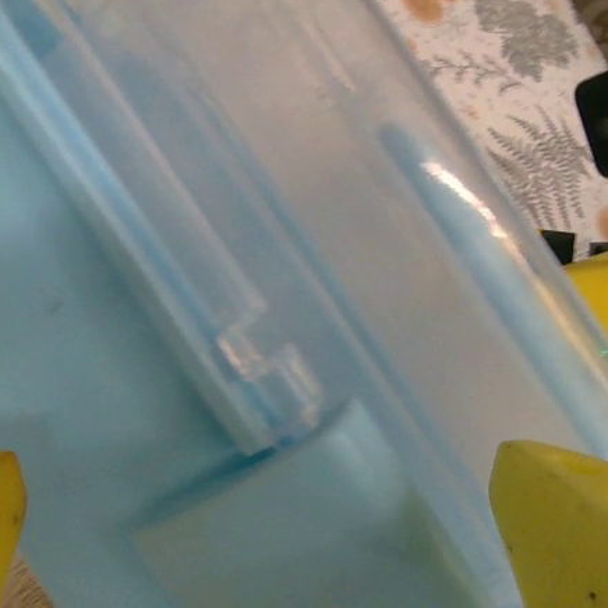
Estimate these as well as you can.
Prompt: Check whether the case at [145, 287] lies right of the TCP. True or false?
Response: false

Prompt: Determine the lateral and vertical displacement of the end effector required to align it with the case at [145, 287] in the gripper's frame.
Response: 1.8 cm left, 3.2 cm up

